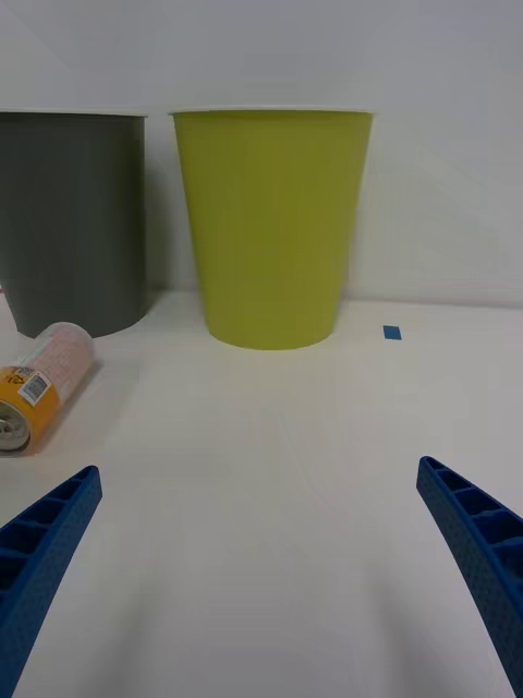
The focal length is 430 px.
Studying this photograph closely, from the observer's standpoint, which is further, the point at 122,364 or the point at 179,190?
the point at 179,190

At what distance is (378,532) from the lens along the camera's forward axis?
25.5 centimetres

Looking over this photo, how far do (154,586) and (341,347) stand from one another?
31.5 cm

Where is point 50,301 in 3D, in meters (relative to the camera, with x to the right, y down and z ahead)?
(-0.224, -0.052, 0.456)

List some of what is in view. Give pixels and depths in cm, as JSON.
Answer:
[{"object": "can", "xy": [43, 387], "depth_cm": 31.9}]

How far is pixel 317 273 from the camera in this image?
17.01 inches

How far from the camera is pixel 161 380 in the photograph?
408 mm

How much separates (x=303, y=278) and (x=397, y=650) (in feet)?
1.03

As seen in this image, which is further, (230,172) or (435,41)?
(435,41)

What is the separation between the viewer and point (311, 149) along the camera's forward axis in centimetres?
36.0

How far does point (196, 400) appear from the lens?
0.38 meters

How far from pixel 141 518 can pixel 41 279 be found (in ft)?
0.96

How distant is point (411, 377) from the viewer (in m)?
0.41

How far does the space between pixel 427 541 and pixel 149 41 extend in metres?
0.57

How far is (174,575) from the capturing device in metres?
0.23

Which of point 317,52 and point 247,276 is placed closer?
point 247,276

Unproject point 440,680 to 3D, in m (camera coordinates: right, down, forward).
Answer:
(0.080, 0.145, 0.187)

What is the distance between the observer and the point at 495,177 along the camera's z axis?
0.51m
